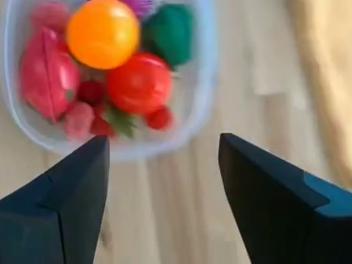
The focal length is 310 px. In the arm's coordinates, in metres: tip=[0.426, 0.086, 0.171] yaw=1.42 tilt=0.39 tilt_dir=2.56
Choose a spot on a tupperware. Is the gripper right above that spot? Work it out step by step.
Tupperware: pixel (10, 36)
Where the gripper would land: (113, 114)
Error right in the image ≈ -0.092 m
Error up in the image ≈ 0.070 m
Image right, in the arm's axes = (cos(yaw), sin(yaw)) = (cos(1.42), sin(1.42)) = (0.150, 0.989)
Image up, in the arm's axes = (-sin(yaw), cos(yaw)) = (-0.989, 0.150)
Move = error right × image right + error up × image up = -0.092 × (0.150, 0.989) + 0.070 × (-0.989, 0.150) = (-0.083, -0.080) m
Goal = tip + move = (0.426, 0.086) + (-0.083, -0.080) = (0.343, 0.006) m
Distance to move = √((-0.083)² + (-0.080)²) = 0.115 m
Lined up (within 0.02 m)? 0.115 ≥ 0.02, so no
